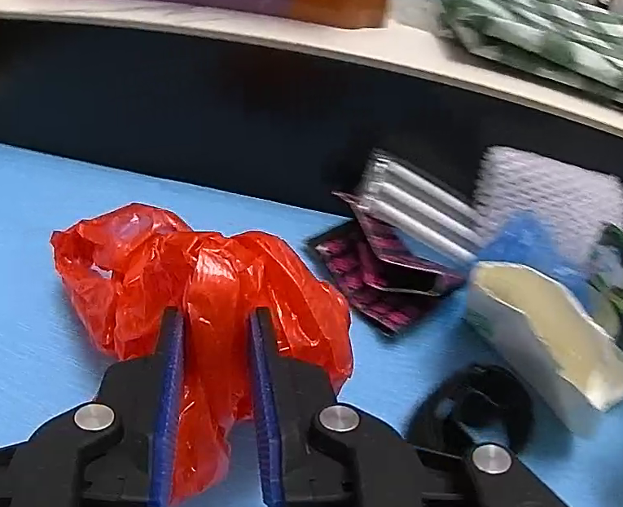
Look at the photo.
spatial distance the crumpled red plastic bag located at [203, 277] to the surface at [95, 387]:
107 millimeters
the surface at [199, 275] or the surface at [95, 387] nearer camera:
the surface at [199, 275]
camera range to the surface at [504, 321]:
202 millimeters
